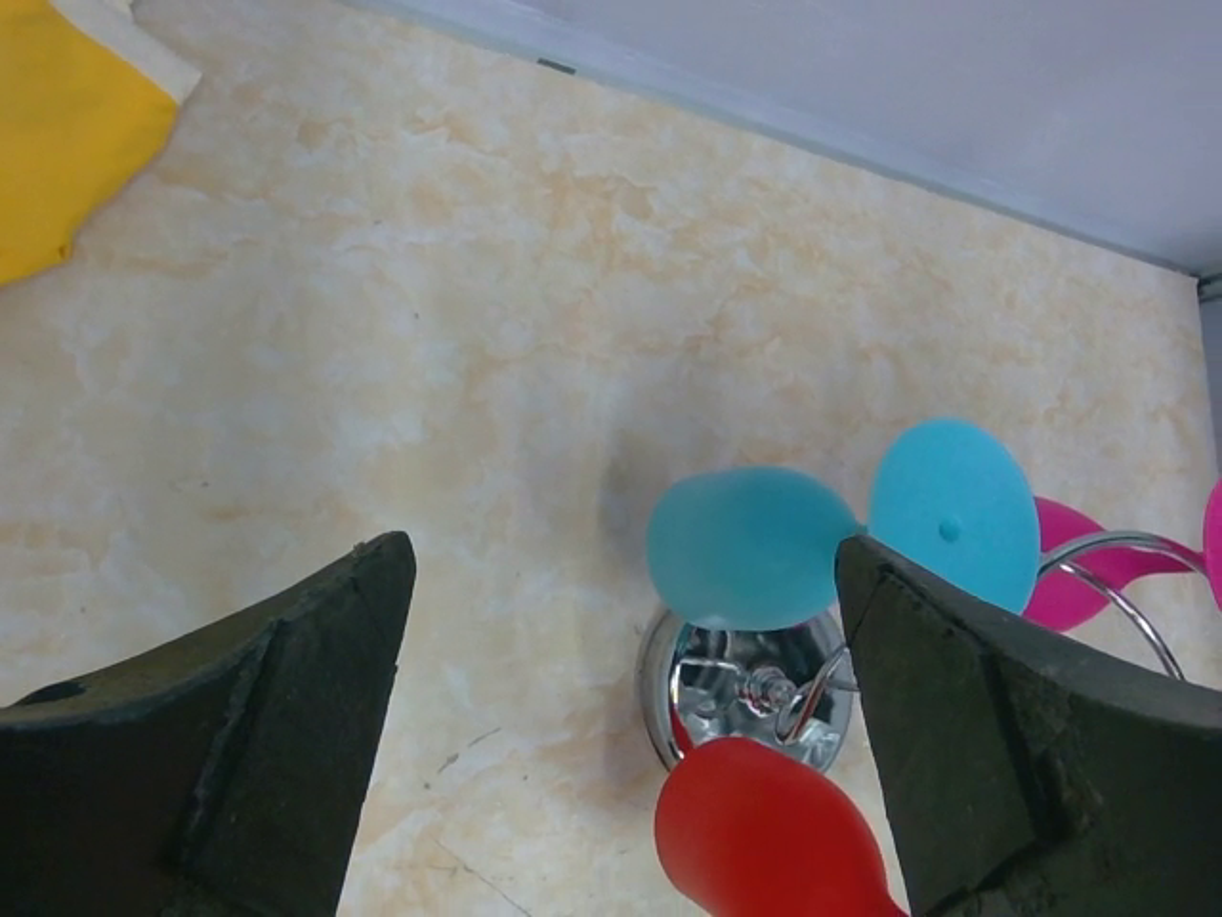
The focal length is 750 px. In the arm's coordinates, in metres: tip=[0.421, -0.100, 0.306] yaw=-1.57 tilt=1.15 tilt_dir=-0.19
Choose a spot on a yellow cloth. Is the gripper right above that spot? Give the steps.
Yellow cloth: at (86, 119)
Going straight down, the gripper lands at: (424, 612)
Offset right in the picture ~ -0.175 m
Offset up in the picture ~ 0.218 m
Picture right, in the arm's axes = (cos(yaw), sin(yaw)) = (cos(-1.57), sin(-1.57)) = (0.001, -1.000)
Picture up, in the arm's axes = (-sin(yaw), cos(yaw)) = (1.000, 0.001)
Move = offset right * picture right + offset up * picture up = -0.175 * (0.001, -1.000) + 0.218 * (1.000, 0.001) = (0.218, 0.175) m
Target = tip + move = (0.421, -0.100) + (0.218, 0.175) = (0.639, 0.075) m
Distance to move = sqrt(0.218**2 + 0.175**2) = 0.280 m
Lined up (within 0.02 m)? 0.280 >= 0.02, so no
